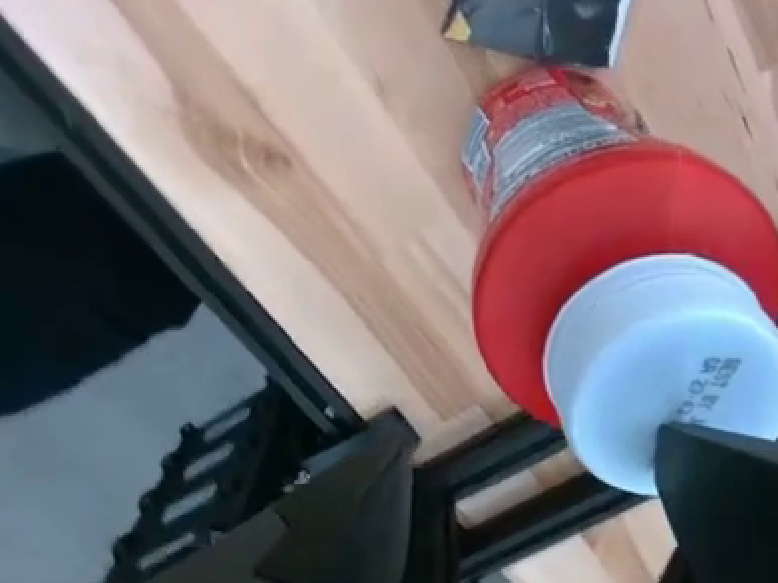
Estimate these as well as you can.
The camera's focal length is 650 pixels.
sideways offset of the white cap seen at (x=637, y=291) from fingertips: Right: 1.6 centimeters.
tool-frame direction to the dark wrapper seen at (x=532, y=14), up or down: Up.
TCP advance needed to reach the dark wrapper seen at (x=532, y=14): 16.0 centimeters.
